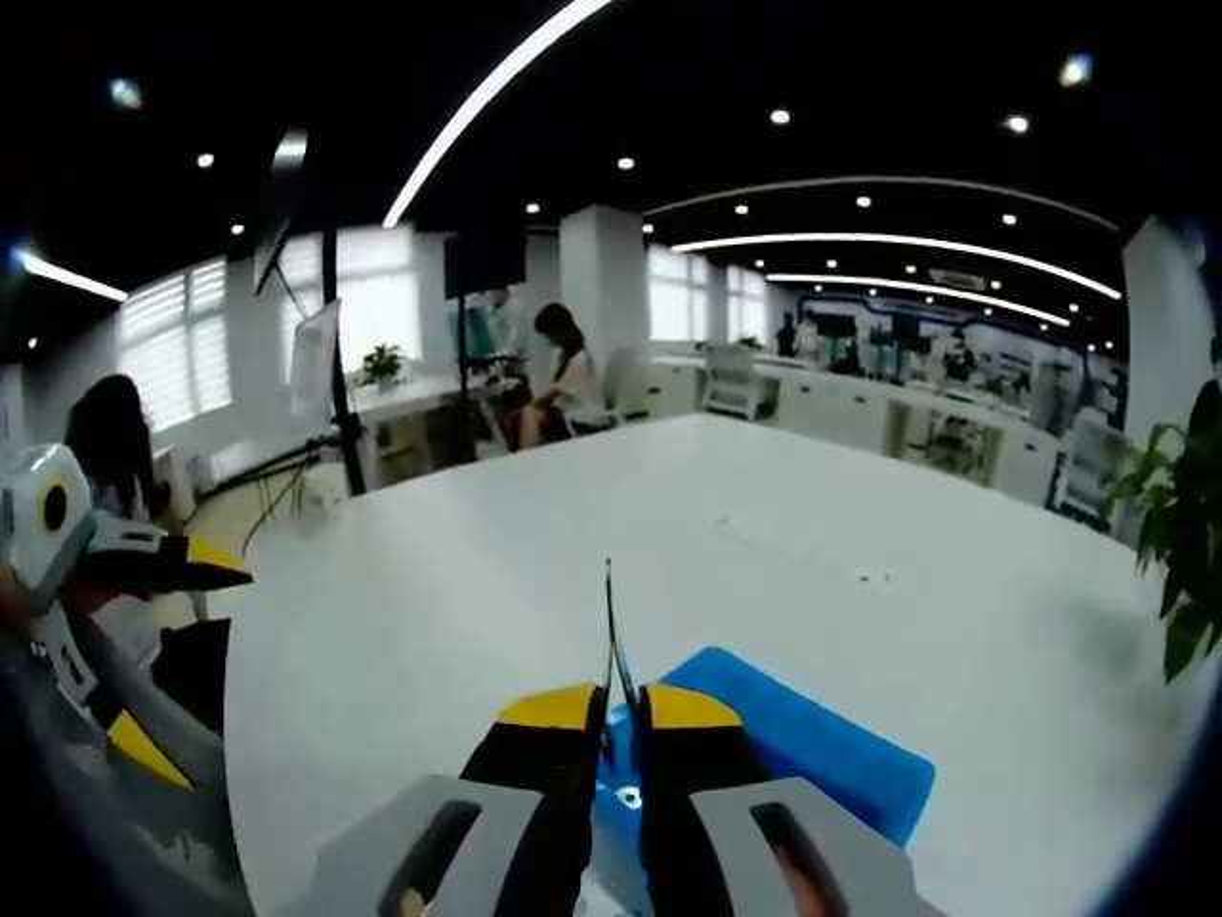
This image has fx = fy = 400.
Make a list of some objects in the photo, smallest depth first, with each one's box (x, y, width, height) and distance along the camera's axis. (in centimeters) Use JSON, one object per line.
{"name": "blue cloth", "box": [594, 648, 342, 210], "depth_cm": 14.2}
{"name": "black monitor", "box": [445, 222, 82, 78], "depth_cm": 155.1}
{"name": "blue cloth", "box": [447, 306, 49, 53], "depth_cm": 166.4}
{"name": "white cabinet", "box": [775, 374, 113, 81], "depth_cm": 221.9}
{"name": "green potted plant", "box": [363, 344, 42, 46], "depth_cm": 259.3}
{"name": "white office chair", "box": [703, 344, 59, 76], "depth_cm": 285.5}
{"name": "white cabinet", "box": [647, 363, 52, 55], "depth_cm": 335.5}
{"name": "black monitor", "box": [892, 313, 28, 37], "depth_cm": 385.9}
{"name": "black monitor", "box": [815, 313, 42, 25], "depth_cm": 454.8}

